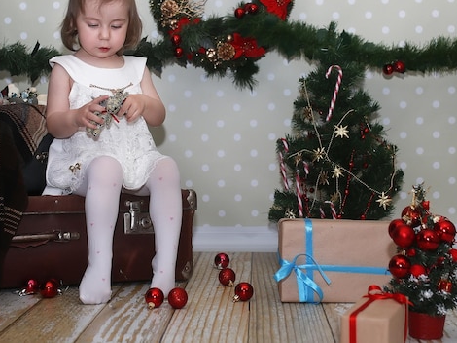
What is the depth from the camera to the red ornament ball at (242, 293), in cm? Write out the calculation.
Opposite edges: (243, 281), (243, 302)
True span parallel to the image plane ≈ 5.5 cm
Apparent span = 302 - 281 = 21 px
Focal length ≈ 690 px
Distance = focal length × true span / apparent span = 690 × 5.5 / 21 = 180.7 cm
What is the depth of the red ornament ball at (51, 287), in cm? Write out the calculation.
Opposite edges: (50, 278), (50, 298)
True span parallel to the image plane ≈ 5.4 cm
Apparent span = 298 - 278 = 20 px
Distance = focal length × true span / apparent span = 690 × 5.4 / 20 = 186.3 cm
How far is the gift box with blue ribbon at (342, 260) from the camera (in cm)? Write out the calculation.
Opposite edges: (277, 249), (395, 249)
True span parallel to the image plane ≈ 30.8 cm
Apparent span = 395 - 277 = 118 px
Distance = focal length × true span / apparent span = 690 × 30.8 / 118 = 180.1 cm
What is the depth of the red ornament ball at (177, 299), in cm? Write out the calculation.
Opposite edges: (177, 287), (177, 309)
True span parallel to the image plane ≈ 5.6 cm
Apparent span = 309 - 287 = 22 px
Distance = focal length × true span / apparent span = 690 × 5.6 / 22 = 175.6 cm
